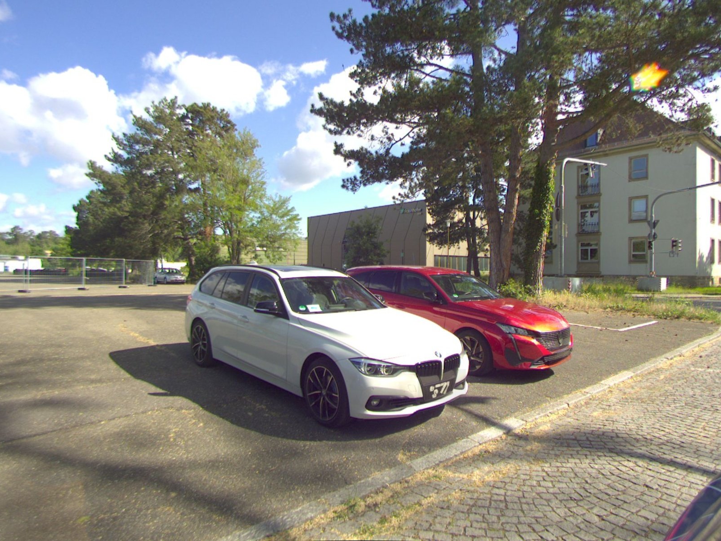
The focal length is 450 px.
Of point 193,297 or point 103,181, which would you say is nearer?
point 193,297

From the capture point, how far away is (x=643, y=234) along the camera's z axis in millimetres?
38599

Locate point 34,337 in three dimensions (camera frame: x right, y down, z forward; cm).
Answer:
(-587, 116, 807)

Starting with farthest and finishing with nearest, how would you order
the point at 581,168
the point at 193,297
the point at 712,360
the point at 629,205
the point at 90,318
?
1. the point at 581,168
2. the point at 629,205
3. the point at 90,318
4. the point at 712,360
5. the point at 193,297

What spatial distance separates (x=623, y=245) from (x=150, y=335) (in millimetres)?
41739

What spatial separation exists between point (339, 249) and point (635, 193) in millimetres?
42020

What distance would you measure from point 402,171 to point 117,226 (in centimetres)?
3699

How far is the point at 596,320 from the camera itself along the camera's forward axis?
12508 millimetres

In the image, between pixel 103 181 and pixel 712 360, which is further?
pixel 103 181

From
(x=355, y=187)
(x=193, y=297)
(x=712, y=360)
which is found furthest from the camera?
(x=355, y=187)

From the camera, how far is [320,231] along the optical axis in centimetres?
7498

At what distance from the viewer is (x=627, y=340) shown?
9347 mm

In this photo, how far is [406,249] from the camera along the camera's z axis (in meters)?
60.0

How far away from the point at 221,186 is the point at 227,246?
7748mm

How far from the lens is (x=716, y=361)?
7.61 metres

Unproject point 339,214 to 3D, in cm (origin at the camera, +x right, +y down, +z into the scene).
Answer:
(-329, -847, 7077)

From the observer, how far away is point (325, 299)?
6560mm

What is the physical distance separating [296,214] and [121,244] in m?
15.7

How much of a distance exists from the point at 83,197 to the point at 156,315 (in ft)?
221

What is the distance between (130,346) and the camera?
24.5 feet

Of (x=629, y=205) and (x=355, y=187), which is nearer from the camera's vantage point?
(x=355, y=187)

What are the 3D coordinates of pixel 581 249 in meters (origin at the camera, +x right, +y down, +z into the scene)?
(21.06, -1.93, 42.60)

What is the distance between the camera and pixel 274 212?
141 feet
